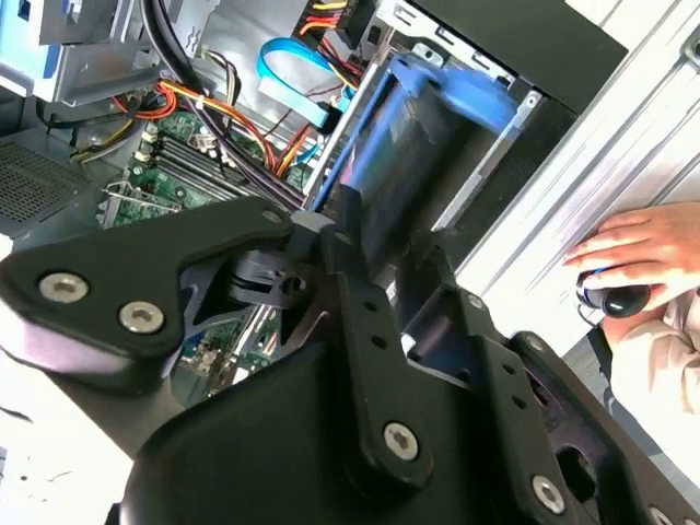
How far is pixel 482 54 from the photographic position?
21.3cm

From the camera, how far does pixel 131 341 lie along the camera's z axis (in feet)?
0.207

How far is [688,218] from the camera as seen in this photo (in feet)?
1.287

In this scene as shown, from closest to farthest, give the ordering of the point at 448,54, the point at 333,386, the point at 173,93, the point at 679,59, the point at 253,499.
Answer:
the point at 253,499, the point at 333,386, the point at 448,54, the point at 173,93, the point at 679,59

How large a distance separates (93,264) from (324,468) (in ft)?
0.163

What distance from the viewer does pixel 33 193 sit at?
331 mm

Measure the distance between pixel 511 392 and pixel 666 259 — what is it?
0.397 m

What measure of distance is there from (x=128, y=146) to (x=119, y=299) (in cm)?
39.7

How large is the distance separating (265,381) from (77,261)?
3.6 cm

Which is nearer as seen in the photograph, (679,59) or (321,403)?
(321,403)

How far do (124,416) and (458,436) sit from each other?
0.184 ft

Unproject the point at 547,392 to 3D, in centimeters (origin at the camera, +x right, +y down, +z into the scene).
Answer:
(4.9, 3.3, 10.6)

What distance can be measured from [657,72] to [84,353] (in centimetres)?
46.5

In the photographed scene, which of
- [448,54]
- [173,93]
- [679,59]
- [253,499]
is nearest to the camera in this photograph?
[253,499]

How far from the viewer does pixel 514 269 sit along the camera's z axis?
46.3 cm

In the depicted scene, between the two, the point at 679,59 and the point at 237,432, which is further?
the point at 679,59

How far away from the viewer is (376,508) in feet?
0.197

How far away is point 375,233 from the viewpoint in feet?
0.463

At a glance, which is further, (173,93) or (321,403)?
(173,93)

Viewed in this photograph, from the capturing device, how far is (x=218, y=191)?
16.13 inches

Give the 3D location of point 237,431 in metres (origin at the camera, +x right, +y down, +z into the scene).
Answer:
(-0.016, 0.024, 0.061)

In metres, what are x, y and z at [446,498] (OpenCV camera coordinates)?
(0.015, 0.037, 0.066)

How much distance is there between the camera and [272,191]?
0.341 m
